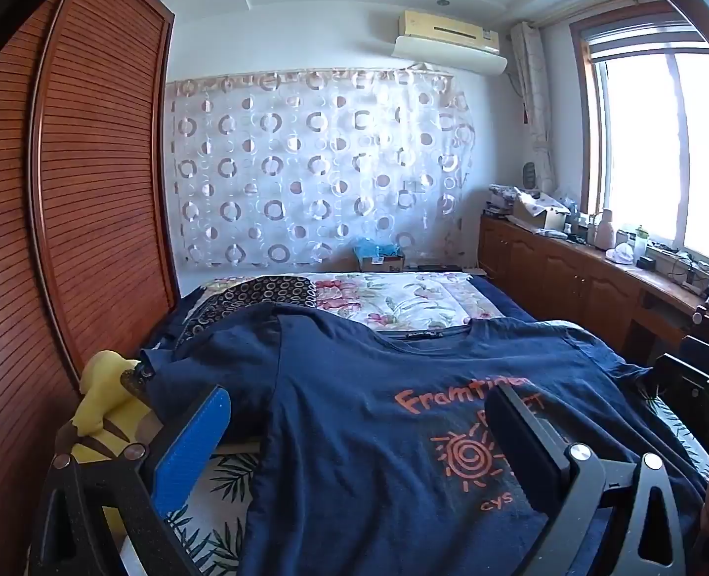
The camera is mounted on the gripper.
What's the distance from my viewpoint to the yellow toy at (106, 405)?
a: 1.2 ft b: 4.2 ft c: 2.3 ft
Answer: a
Tell me the distance from the viewpoint to the point at (336, 119).
a: 3.2 ft b: 6.2 ft c: 12.1 ft d: 23.6 ft
Answer: b
What's the depth of the point at (205, 201) in this frame?
a: 10.7 ft b: 6.5 ft
Answer: b
What is the distance between the camera and the point at (598, 326)?
a: 8.0 ft b: 1.8 ft c: 3.8 ft d: 16.8 ft
Answer: c
